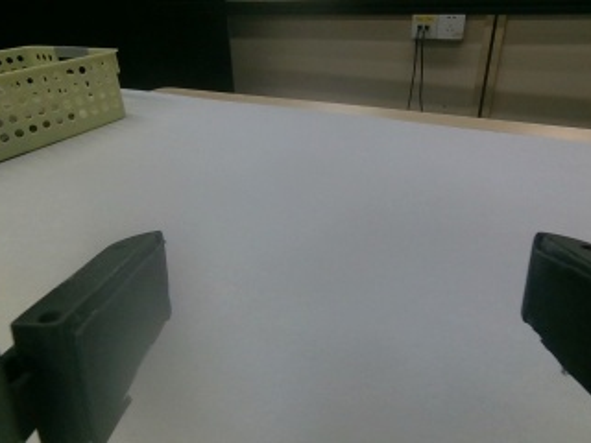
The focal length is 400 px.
### Estimate depth: point column 501, row 163. Round it.
Along the camera's viewing axis, point column 501, row 163 is 34 cm out.

### Could you estimate how far point column 294, row 390 is from the camera? Round it.
From the look of it, point column 294, row 390 is 17 cm from the camera.

### How far are point column 333, row 194 and point column 294, row 390 from each other? Round it.
Measured in 3D, the distance from point column 333, row 194 to point column 294, row 390 is 17 cm.

### What's the z-distance of point column 301, row 346 from the camera? Round it.
The distance from the camera to point column 301, row 346 is 19 cm.

### Find the depth of point column 108, row 39. Round it.
The estimated depth of point column 108, row 39 from the camera is 116 cm.

### Let me know the depth of point column 333, row 194. Round it.
The z-distance from the camera to point column 333, row 194 is 32 cm.

### Let me check the distance from point column 501, row 163 to point column 72, row 266. Round it.
In the real scene, point column 501, row 163 and point column 72, row 266 are separated by 34 cm, point to point.

